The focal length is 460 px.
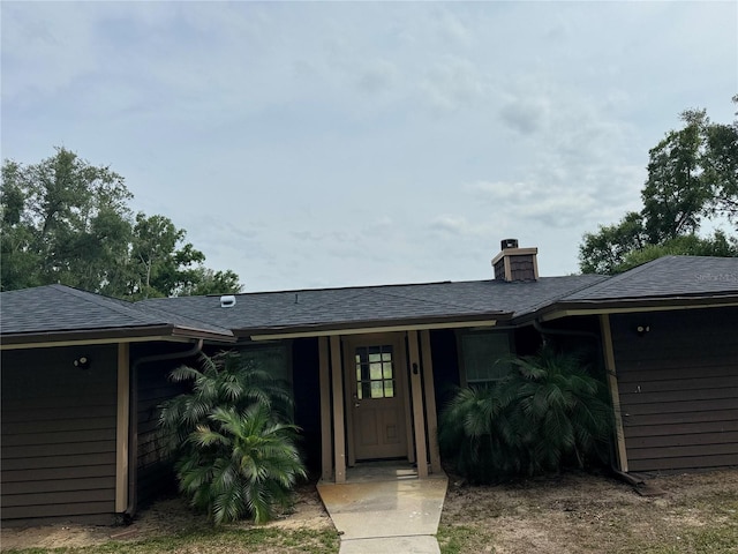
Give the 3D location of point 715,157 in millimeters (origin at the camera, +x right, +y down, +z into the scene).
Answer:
(15164, -5223, 20219)

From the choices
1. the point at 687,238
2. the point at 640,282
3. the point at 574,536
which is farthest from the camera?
the point at 687,238

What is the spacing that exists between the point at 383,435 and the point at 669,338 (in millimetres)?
3935

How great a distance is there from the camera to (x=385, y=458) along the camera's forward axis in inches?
264

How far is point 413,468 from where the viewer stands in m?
6.21

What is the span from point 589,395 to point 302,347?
4.28 meters

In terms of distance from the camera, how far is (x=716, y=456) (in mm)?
5324

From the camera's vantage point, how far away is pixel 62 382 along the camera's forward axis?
5121 millimetres

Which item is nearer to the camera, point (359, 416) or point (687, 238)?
point (359, 416)

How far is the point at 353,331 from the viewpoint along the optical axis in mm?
5492

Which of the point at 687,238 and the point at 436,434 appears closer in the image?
the point at 436,434

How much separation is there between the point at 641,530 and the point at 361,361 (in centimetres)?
402

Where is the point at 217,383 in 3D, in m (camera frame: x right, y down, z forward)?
(-1.70, 1.20, 5.19)

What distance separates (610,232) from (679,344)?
22.4m

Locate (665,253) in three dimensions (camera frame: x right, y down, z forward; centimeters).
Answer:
(1215, -97, 1891)

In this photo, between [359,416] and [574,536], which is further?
[359,416]

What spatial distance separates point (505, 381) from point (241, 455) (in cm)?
315

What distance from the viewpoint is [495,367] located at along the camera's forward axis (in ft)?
24.0

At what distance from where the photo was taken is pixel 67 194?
77.1 feet

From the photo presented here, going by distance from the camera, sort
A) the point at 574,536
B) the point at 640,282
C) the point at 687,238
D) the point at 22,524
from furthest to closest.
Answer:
the point at 687,238 > the point at 640,282 > the point at 22,524 > the point at 574,536

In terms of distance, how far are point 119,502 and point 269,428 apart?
170cm

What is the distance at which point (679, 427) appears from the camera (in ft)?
17.6

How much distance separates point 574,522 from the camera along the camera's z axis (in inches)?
163
